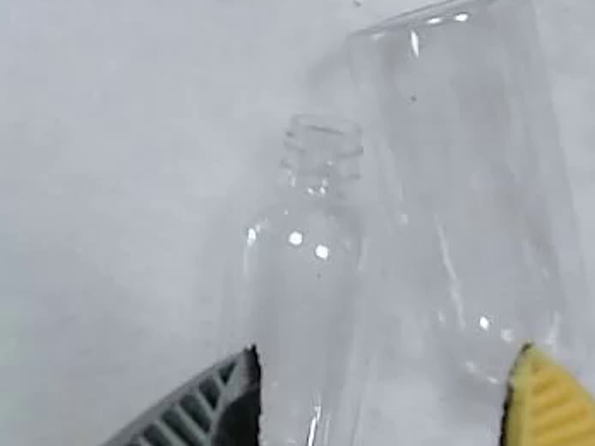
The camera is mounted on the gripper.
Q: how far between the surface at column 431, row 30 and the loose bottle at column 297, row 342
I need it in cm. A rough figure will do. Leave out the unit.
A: 10
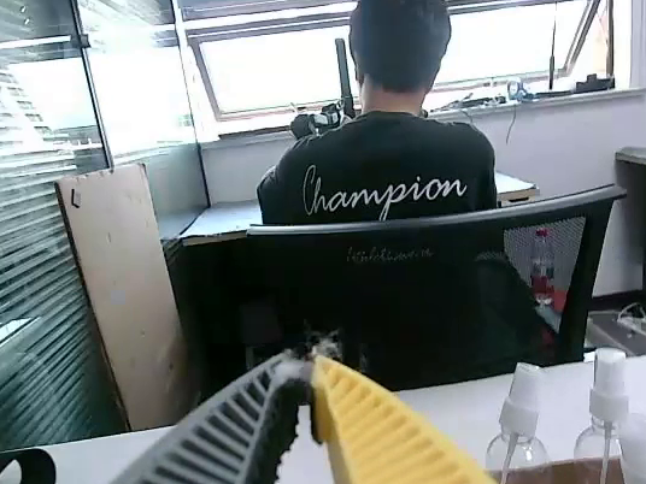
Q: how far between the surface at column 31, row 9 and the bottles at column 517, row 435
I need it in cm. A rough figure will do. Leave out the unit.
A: 128
